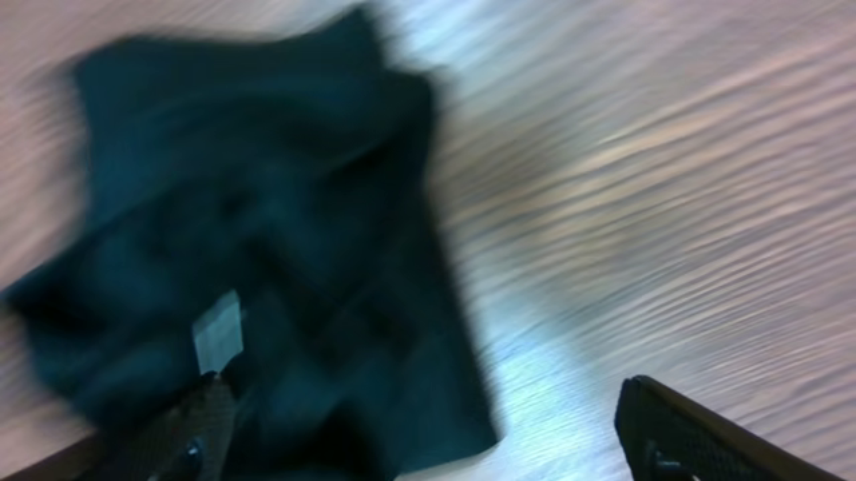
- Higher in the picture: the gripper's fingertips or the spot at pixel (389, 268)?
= the spot at pixel (389, 268)
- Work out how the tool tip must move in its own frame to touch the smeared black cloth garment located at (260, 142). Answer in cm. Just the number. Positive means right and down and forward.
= (-8.4, -2.4, 14.8)
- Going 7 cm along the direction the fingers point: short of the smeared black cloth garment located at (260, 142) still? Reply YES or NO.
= YES
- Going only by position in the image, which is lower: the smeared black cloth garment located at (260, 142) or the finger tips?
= the finger tips
